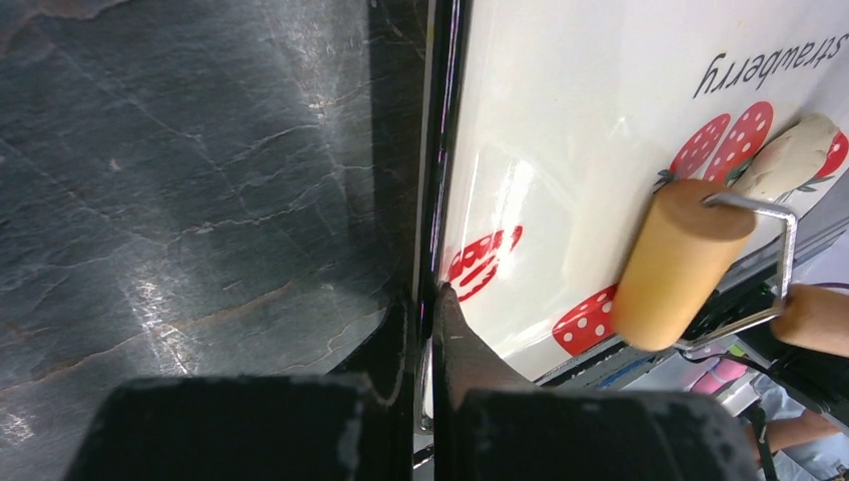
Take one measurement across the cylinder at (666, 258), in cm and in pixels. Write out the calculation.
Actual span ~ 4.1 cm
Endpoints: (637, 239), (713, 288)
Apparent span = sqrt((713 - 637)**2 + (288 - 239)**2) = 90 px
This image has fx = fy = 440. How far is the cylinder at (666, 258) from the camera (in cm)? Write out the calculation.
Distance from the camera = focal length * actual span / apparent span = 440 * 4.1 / 90 = 20.0 cm
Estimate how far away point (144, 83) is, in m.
0.072
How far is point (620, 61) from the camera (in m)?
0.130
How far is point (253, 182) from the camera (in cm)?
9.5
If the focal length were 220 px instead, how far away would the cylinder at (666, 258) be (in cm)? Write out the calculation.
Distance from the camera = focal length * actual span / apparent span = 220 * 4.1 / 90 = 10.0 cm
